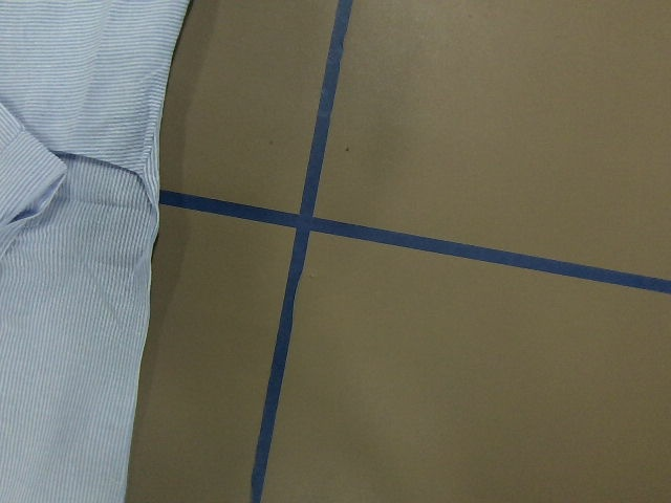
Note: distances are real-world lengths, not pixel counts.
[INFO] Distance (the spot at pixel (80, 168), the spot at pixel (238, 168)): 10.6 centimeters.
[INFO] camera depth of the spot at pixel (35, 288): 33.8 centimeters.
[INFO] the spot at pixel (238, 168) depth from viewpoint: 34.3 centimeters.
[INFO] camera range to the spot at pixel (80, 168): 33.0 centimeters.
